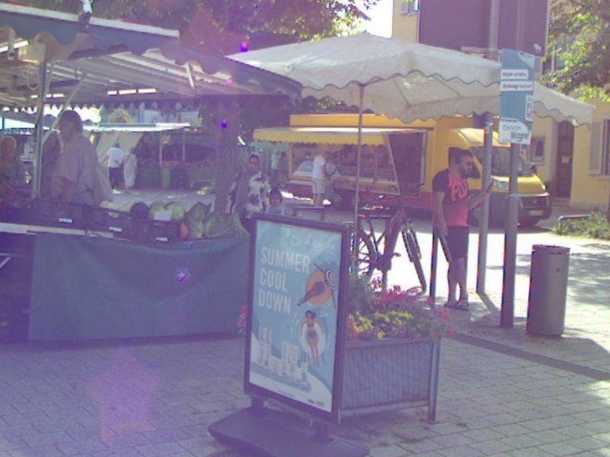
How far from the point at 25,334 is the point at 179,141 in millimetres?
31438

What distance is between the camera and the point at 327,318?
416 cm

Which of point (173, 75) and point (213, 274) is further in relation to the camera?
point (173, 75)

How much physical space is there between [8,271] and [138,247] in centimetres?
191

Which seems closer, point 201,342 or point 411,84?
point 201,342

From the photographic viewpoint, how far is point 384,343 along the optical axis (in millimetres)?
4953

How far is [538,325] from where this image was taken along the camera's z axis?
8.08 metres

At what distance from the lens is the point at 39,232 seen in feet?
19.0

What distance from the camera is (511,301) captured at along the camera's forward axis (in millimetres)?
10011

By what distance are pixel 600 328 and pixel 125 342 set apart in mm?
4703

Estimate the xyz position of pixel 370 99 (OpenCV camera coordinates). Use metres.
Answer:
(0.82, -1.63, 11.41)

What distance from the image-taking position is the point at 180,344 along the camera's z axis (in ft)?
21.3

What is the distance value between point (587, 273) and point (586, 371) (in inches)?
283

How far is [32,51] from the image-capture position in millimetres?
6272

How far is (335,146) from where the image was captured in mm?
28450

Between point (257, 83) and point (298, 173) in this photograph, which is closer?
point (257, 83)

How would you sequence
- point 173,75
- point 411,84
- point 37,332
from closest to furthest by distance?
1. point 37,332
2. point 173,75
3. point 411,84

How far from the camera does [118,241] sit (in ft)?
20.3

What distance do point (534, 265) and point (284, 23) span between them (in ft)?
24.3

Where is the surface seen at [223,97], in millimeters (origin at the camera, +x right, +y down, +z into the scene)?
(-790, -1195, 8043)

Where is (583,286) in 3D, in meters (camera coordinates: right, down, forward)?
(3.61, 0.72, 11.91)

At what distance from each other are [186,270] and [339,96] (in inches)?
197

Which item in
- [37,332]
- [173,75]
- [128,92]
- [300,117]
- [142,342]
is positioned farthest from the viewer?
[300,117]
